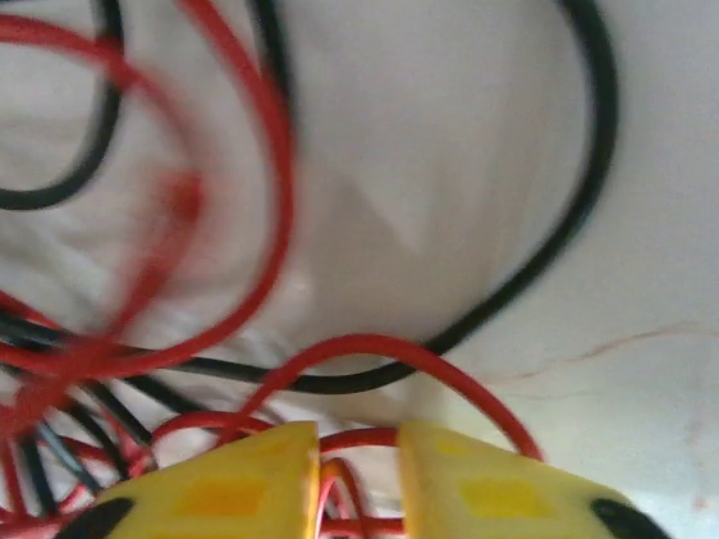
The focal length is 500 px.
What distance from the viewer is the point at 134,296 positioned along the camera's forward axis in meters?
0.100

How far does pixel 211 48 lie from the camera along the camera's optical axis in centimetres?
7.0

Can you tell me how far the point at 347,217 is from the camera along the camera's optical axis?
7.6 cm

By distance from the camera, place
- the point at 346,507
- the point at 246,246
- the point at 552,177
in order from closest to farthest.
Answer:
the point at 552,177
the point at 246,246
the point at 346,507

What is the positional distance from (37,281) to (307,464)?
0.235ft

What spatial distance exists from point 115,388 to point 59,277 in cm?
2.8

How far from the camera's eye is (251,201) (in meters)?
0.080

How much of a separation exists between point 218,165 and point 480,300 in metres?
0.046

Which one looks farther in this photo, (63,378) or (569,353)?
(63,378)

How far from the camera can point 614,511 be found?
62 millimetres

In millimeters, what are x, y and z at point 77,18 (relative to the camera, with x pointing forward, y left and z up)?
(74, 42, 37)

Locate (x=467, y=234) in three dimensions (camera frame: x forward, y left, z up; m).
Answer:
(0.072, -0.015, 0.005)

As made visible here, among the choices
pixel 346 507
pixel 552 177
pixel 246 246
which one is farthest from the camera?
pixel 346 507

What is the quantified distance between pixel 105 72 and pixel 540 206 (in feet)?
0.222

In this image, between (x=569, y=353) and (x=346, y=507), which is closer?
(x=569, y=353)

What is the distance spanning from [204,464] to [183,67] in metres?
0.058

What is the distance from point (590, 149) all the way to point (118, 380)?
4.07 inches

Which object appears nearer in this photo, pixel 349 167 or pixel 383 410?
pixel 349 167

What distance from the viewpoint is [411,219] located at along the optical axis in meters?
0.073

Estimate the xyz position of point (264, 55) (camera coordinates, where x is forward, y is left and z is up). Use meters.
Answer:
(0.068, 0.013, 0.029)

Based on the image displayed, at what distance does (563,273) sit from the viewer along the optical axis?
70mm

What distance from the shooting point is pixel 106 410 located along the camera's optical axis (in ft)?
0.374

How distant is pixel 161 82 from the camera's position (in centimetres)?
7.5
